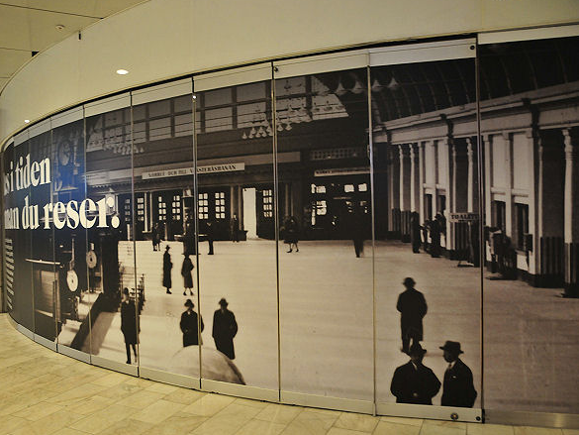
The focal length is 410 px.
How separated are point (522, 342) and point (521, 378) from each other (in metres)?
0.31

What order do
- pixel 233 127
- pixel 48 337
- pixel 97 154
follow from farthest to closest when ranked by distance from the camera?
pixel 48 337 > pixel 97 154 > pixel 233 127

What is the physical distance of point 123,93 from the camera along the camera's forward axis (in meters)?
4.91

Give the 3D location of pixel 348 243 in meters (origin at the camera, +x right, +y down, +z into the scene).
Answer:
(0.56, 0.24, 3.84)

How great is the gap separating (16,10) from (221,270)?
13.4ft

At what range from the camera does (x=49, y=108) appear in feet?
19.0

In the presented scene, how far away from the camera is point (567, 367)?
3.46m

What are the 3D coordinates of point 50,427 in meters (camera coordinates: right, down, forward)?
(-2.20, 1.94, 3.75)

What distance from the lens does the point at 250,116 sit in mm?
4128

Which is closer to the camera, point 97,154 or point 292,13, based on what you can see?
point 292,13

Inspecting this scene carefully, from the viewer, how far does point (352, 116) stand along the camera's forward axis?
381 cm

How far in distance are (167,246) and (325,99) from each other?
7.73 ft

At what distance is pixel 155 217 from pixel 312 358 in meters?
2.35

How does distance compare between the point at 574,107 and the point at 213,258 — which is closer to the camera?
the point at 574,107

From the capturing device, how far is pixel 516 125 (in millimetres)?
3510

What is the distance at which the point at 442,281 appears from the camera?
3.63 metres

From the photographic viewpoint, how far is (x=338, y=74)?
3846 mm

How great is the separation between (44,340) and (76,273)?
1565 millimetres

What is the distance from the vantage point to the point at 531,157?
3.50m

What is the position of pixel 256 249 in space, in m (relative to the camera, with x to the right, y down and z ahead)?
(-0.33, 0.32, 4.13)

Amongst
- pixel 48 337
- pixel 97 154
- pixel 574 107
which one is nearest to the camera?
pixel 574 107

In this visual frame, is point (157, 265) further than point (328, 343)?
Yes

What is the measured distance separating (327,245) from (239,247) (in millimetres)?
940
